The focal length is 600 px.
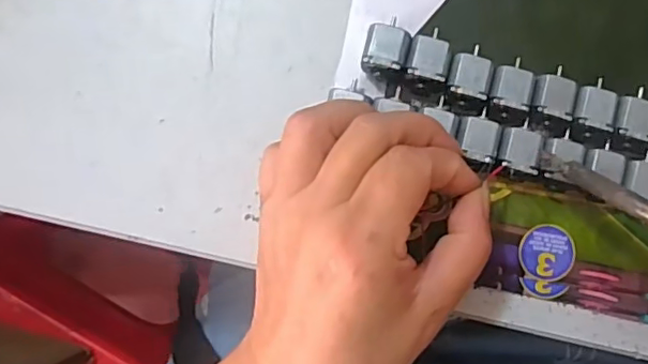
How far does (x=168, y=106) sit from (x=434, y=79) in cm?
12.0

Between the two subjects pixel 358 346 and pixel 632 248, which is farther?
pixel 632 248

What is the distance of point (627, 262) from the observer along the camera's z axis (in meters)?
0.263

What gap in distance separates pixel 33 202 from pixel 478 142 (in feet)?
0.635

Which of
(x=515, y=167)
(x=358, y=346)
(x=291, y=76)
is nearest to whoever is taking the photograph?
(x=358, y=346)

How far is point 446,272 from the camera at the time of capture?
224mm

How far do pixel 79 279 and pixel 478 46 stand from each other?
534 mm

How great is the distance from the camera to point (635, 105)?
0.253 m

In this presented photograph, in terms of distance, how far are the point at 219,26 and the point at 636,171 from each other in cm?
20.1

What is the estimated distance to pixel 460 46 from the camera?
26.6cm

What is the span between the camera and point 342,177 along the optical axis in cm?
21.9

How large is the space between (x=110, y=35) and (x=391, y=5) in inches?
4.99

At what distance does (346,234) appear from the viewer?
204mm

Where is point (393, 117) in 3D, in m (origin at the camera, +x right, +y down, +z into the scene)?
(0.028, -0.025, 0.229)

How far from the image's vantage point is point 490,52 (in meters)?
0.267

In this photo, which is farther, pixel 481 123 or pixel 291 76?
pixel 291 76

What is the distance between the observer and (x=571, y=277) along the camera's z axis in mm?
265

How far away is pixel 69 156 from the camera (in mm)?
290

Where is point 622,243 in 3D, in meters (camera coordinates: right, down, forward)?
(0.140, 0.029, 0.263)

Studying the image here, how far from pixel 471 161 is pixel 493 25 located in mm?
67

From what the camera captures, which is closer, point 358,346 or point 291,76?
point 358,346

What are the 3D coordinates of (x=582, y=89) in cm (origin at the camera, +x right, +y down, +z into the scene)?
(11.7, -4.2, 25.6)

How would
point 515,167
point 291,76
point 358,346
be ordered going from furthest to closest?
point 291,76 > point 515,167 > point 358,346
